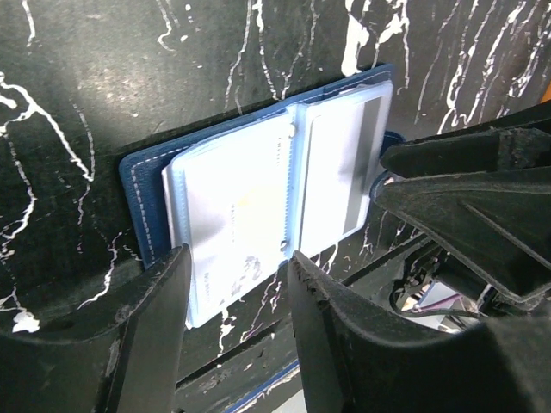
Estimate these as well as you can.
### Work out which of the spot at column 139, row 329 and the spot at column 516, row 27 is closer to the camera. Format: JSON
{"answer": "spot at column 139, row 329"}

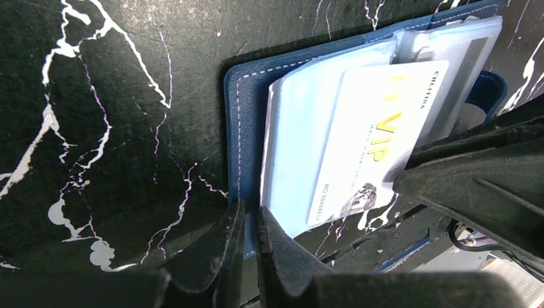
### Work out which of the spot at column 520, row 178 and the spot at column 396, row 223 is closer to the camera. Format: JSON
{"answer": "spot at column 520, row 178"}

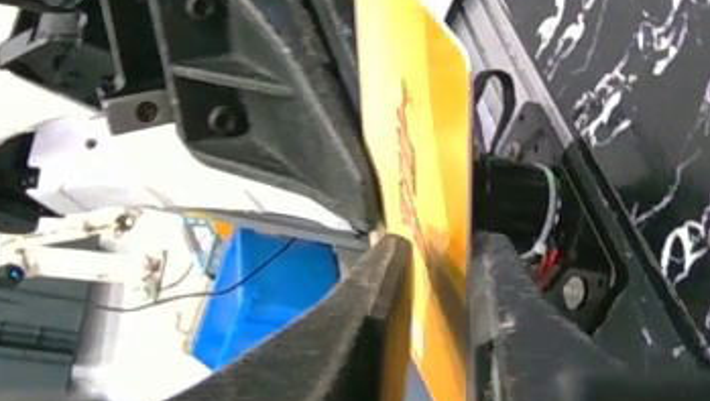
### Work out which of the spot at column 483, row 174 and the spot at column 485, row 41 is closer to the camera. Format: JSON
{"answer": "spot at column 483, row 174"}

